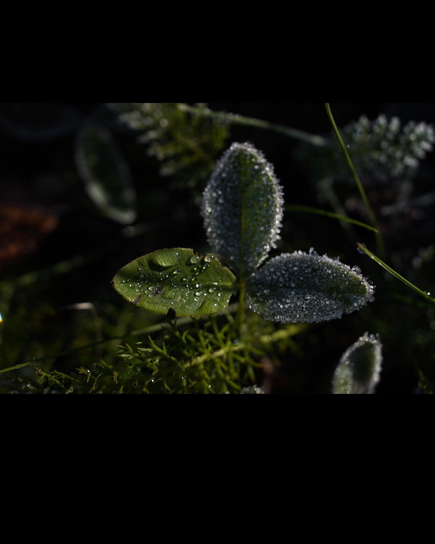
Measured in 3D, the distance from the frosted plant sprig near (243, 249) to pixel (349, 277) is 2.5 cm.
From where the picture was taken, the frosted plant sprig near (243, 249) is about 12.2 cm away.
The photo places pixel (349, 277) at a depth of 10.7 cm.
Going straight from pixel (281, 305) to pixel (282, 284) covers 0.5 cm.
